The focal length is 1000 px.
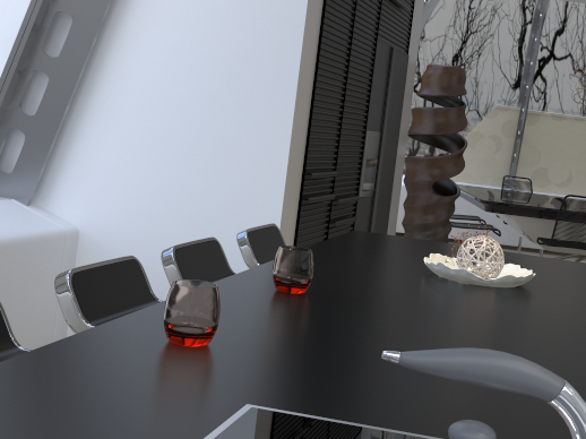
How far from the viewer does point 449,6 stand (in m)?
11.8

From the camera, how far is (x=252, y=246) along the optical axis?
3598 millimetres

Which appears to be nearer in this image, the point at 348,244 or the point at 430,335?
the point at 430,335

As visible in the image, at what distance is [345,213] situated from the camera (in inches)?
227

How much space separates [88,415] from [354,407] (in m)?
0.39

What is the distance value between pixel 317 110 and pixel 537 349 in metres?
2.95

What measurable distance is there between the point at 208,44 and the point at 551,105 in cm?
840

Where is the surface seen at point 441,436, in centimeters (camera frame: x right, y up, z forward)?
(21, -30, 140)

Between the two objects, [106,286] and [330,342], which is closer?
[330,342]

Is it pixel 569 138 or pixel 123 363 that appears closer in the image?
pixel 123 363

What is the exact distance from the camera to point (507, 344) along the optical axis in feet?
6.82

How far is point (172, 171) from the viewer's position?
185 inches

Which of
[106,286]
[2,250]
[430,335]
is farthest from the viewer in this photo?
[2,250]

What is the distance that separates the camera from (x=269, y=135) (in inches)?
180

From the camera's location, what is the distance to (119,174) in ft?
15.7

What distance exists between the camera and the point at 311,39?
4619 mm

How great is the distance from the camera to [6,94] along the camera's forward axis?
477 cm

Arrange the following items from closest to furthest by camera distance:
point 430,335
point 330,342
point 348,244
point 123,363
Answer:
point 123,363, point 330,342, point 430,335, point 348,244

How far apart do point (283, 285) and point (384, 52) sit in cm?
393

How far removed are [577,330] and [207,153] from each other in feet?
8.59

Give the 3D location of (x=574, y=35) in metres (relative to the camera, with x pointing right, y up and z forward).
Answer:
(3.41, 2.23, 11.84)

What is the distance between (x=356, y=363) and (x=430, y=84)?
242 inches

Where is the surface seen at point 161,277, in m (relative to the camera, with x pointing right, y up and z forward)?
(-0.61, -0.27, 4.76)
